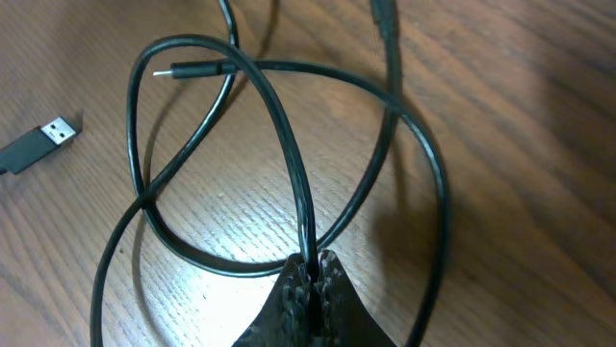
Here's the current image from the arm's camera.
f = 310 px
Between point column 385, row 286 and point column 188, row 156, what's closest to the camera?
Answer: point column 385, row 286
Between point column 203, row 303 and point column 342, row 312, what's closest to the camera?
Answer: point column 342, row 312
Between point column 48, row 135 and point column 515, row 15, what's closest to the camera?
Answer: point column 515, row 15
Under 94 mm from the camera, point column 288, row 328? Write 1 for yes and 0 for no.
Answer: 1
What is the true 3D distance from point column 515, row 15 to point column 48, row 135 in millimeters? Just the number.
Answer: 250
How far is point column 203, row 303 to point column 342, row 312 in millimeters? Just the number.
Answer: 107
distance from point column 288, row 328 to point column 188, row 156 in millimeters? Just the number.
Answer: 121
